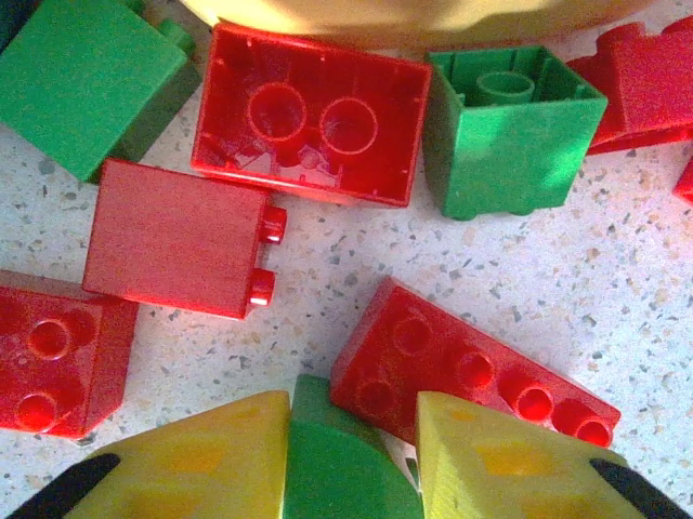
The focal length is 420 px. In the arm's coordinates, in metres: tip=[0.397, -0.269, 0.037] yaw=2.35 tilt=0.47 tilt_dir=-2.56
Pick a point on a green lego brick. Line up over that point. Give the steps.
Green lego brick: at (513, 118)
Going straight down, the gripper lands at: (352, 413)
Offset right in the picture ≈ 0.033 m
Offset up in the picture ≈ 0.063 m
Picture right, in the arm's axes = (cos(yaw), sin(yaw)) = (cos(2.35), sin(2.35)) = (-0.703, 0.711)
Picture up, in the arm's axes = (-sin(yaw), cos(yaw)) = (-0.711, -0.703)
Move = offset right · picture right + offset up · picture up = 0.033 · (-0.703, 0.711) + 0.063 · (-0.711, -0.703) = (-0.068, -0.021) m
Goal = tip + move = (0.397, -0.269) + (-0.068, -0.021) = (0.329, -0.290) m
Distance to move = √((-0.068)² + (-0.021)²) = 0.071 m
Lined up to begin with (within 0.02 m)? 0.071 ≥ 0.02, so no
